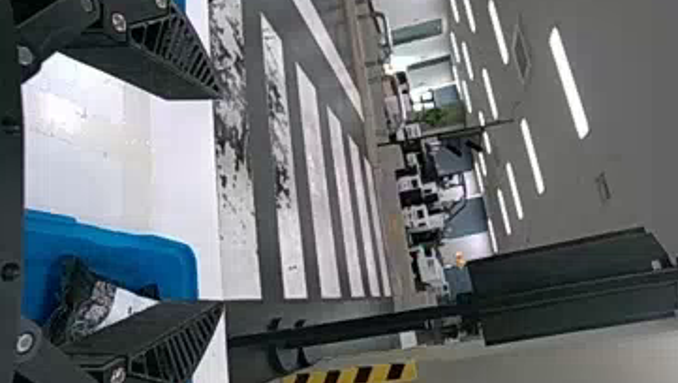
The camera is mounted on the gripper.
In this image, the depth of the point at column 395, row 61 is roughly 8.60 m.
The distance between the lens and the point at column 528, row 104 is 6.21 m.
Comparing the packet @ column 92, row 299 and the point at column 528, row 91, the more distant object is the point at column 528, row 91.
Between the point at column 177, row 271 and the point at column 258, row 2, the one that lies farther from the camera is the point at column 258, row 2.
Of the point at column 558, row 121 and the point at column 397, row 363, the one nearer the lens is the point at column 397, row 363.
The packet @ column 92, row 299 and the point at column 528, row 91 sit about 6.68 m from each other.
